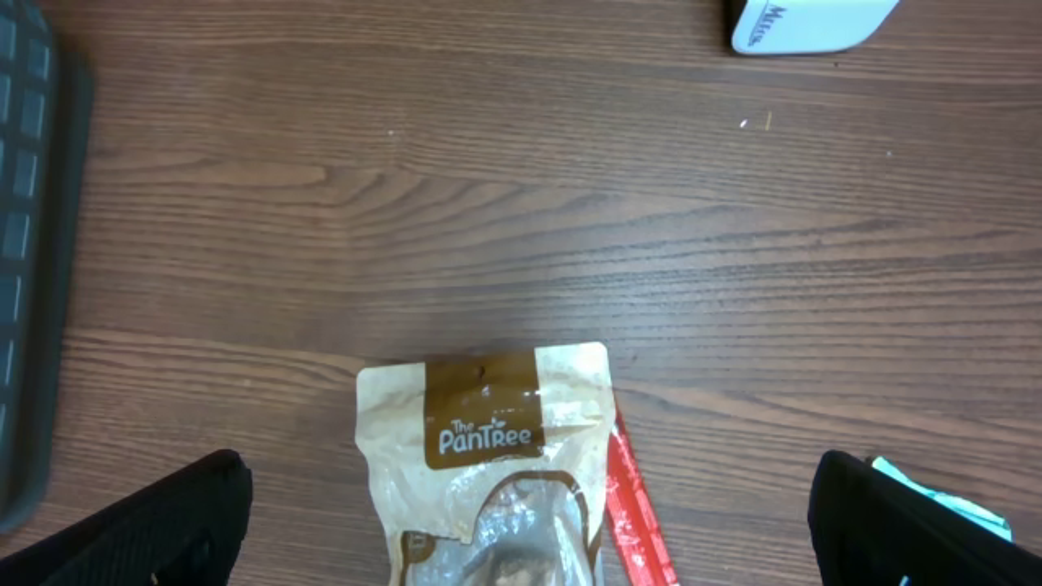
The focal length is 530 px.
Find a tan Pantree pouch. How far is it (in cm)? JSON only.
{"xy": [482, 430], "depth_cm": 30.7}
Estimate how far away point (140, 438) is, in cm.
33.9
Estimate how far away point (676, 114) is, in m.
0.349
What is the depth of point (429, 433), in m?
0.308
